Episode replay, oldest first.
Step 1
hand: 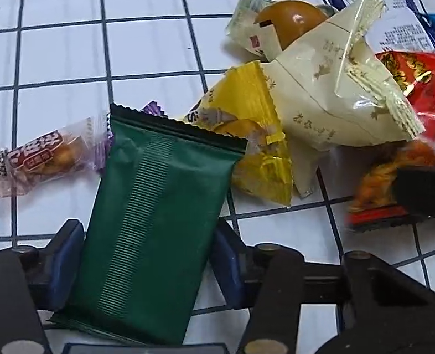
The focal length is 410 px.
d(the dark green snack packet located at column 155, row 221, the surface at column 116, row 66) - 3.8 inches.
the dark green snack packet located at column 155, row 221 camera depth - 5.6 inches.
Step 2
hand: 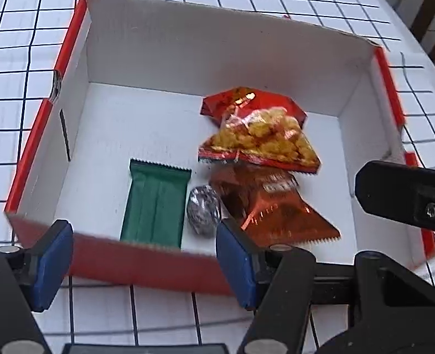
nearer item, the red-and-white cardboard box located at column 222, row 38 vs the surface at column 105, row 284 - The surface at column 105, row 284.
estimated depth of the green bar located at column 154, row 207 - 13.4 inches.
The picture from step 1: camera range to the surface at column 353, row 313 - 3.1 inches.
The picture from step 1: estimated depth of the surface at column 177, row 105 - 7.9 inches.
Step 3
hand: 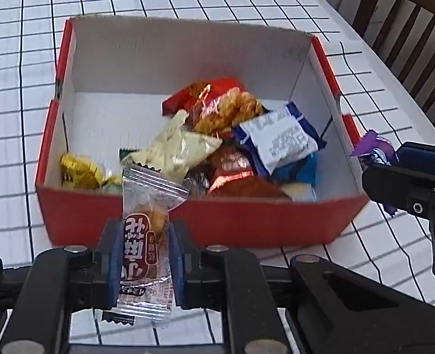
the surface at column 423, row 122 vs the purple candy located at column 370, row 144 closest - The purple candy located at column 370, row 144.
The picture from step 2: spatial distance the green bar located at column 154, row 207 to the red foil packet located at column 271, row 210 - 3.9 inches.
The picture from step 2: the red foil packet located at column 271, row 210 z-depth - 11.8 inches.
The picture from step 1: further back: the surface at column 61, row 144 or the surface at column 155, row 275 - The surface at column 61, row 144.
